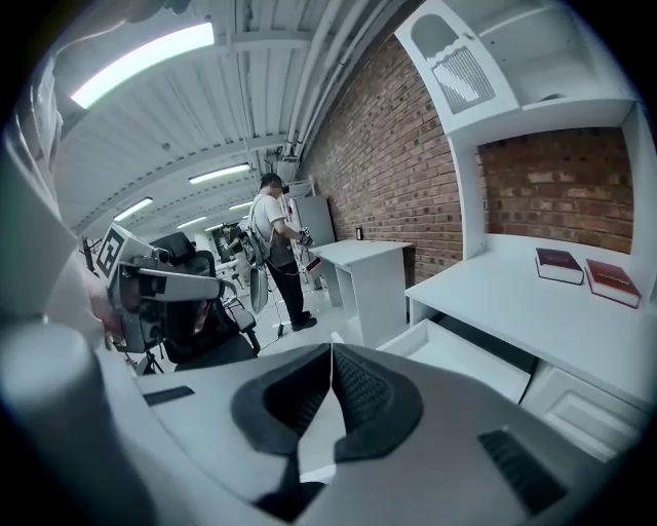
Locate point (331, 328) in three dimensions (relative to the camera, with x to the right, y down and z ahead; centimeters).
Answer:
(3.5, 64.6, 155.1)

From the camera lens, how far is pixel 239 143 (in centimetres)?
222.0

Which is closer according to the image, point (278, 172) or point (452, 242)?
point (452, 242)

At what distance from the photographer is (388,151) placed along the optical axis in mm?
1053

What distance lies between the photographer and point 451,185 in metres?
0.715

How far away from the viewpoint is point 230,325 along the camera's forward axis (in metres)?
0.865

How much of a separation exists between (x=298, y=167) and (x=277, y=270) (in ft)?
10.350

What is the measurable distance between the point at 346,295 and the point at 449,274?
98.0 cm

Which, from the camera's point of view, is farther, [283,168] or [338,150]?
[283,168]

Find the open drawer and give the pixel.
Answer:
(468, 360)

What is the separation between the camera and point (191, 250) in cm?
76.2

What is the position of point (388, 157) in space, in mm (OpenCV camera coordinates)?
(503, -897, 1081)

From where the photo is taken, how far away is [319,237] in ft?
7.966

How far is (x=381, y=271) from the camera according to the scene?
1.100 meters

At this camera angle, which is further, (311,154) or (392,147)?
(311,154)

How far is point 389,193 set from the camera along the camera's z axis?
121.9cm

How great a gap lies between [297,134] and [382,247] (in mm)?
2736

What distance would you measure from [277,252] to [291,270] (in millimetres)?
228
